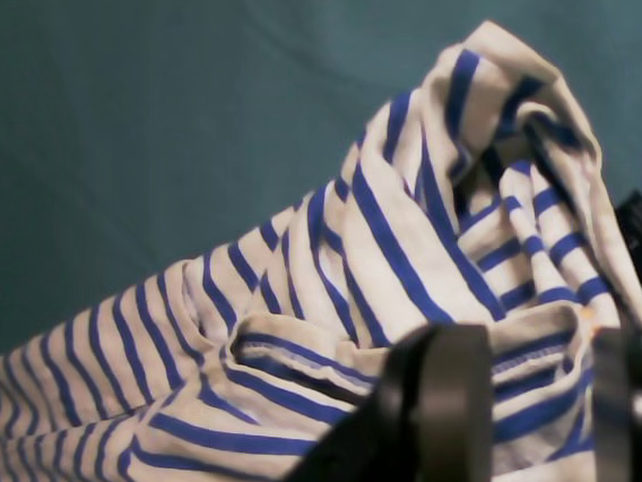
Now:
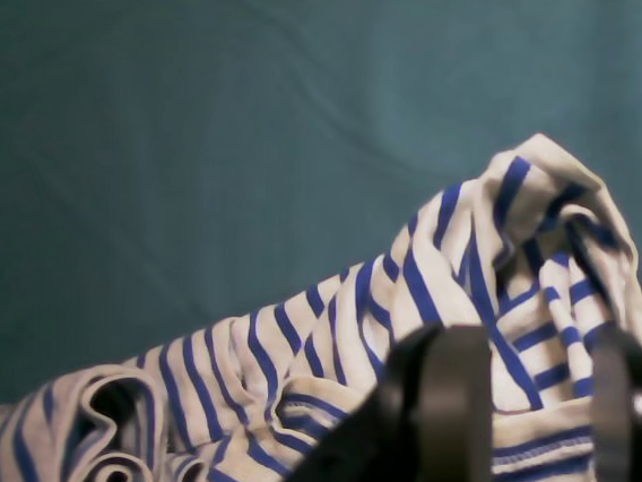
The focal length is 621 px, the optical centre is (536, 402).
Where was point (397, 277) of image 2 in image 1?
[347, 197]
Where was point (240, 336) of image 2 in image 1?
[194, 280]
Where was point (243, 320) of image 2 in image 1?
[197, 263]
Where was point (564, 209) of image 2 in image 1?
[520, 108]
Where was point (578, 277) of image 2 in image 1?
[541, 186]
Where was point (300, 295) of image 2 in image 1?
[253, 231]
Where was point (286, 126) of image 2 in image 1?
[226, 50]
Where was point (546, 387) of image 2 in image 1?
[513, 306]
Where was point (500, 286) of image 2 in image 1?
[458, 202]
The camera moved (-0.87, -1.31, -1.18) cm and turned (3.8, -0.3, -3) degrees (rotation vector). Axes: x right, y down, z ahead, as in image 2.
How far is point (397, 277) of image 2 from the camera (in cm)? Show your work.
In image 1: (347, 197)
Lens distortion: small
Corrected for the turn = (347, 197) rotated by (-3.8, 0.3, 3) degrees = (364, 233)
Parallax in y = 233 − 277 = -44 px
Pixels from centre = 233 − 402 = -169 px
Depth = (focal length × move down − pixels from centre × move ahead) / parallax = (621 × (-1.31) − (-169) × (-1.18)) / (-44) = (-813.51 − 199.42) / (-44) = -1012.93 / (-44) = 23.0 cm
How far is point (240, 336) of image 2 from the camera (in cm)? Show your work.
In image 1: (194, 280)
Lens distortion: small
Corrected for the turn = (194, 280) rotated by (-3.8, 0.3, 3) degrees = (208, 305)
Parallax in x = 208 − 240 = -32 px
Pixels from centre = 208 − 536 = -328 px
Depth = (focal length × move right − pixels from centre × move ahead) / parallax = (621 × (-0.87) − (-328) × (-1.18)) / (-32) = (-540.27 − 387.04) / (-32) = -927.31 / (-32) = 29.0 cm
